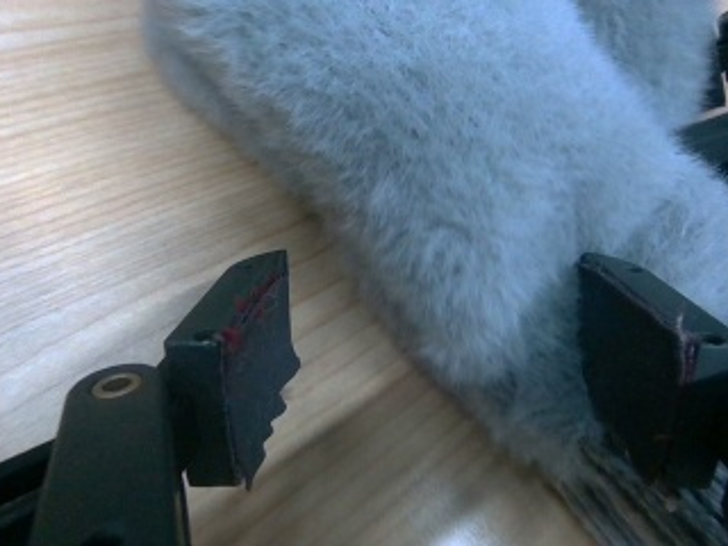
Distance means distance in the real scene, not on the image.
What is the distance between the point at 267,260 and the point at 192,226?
41mm

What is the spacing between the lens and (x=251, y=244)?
0.128m

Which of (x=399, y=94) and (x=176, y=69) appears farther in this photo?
(x=176, y=69)

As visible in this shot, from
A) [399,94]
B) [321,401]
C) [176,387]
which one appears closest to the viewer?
[176,387]

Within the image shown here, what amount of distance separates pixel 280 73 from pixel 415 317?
0.173ft

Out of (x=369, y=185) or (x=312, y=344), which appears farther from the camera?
(x=312, y=344)

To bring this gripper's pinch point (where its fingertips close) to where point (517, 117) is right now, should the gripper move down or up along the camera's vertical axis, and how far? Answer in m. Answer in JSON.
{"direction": "up", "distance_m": 0.042}

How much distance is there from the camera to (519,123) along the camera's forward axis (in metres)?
0.108

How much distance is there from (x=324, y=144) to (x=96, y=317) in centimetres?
6.5

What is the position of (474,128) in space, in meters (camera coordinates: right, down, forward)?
(0.021, -0.027, 0.091)

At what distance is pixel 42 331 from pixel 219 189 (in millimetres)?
52

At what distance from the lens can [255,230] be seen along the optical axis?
129 millimetres

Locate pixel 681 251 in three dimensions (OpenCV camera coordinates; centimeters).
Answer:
(6.3, -0.4, 9.5)

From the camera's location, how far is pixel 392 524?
0.108 m

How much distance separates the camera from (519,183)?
0.094m

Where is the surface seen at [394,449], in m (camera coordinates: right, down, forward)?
(0.007, 0.041, 0.115)

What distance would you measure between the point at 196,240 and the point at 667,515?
11.4 cm

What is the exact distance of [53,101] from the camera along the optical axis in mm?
132

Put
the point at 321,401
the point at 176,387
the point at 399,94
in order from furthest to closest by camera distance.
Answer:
the point at 321,401, the point at 399,94, the point at 176,387

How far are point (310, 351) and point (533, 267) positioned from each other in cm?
5.7

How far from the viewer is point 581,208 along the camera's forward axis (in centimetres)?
9.5

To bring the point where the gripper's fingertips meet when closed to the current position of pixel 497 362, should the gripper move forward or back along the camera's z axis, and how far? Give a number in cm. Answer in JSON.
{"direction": "back", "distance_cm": 1.9}

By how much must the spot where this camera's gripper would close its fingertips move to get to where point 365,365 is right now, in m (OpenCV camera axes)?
(-0.015, 0.015, 0.009)

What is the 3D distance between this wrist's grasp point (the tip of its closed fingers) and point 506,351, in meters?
0.026

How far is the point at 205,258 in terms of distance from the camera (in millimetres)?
124

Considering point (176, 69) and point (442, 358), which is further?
point (176, 69)

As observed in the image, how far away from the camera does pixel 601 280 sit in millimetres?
84
